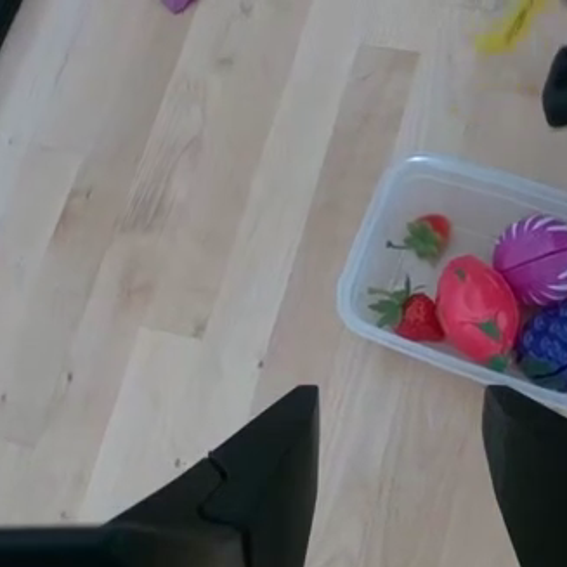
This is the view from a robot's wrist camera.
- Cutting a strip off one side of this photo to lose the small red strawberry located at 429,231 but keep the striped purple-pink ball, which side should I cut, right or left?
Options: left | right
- left
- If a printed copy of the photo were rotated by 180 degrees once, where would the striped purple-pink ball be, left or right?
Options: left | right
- left
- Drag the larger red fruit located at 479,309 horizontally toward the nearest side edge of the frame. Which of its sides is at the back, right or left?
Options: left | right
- left
